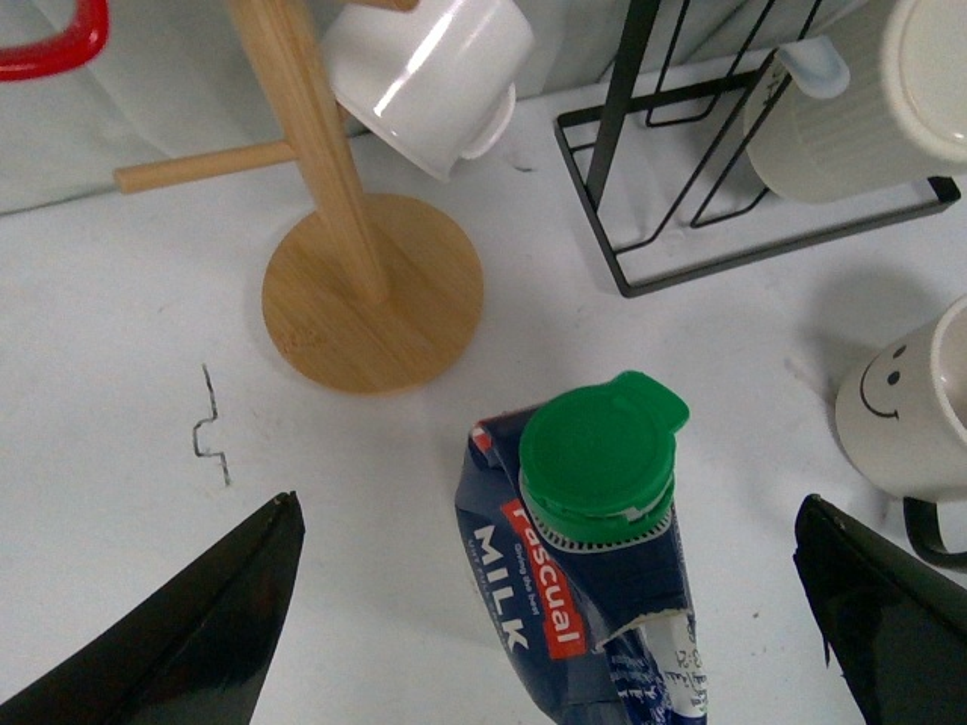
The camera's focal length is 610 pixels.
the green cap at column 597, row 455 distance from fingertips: 2.3cm.
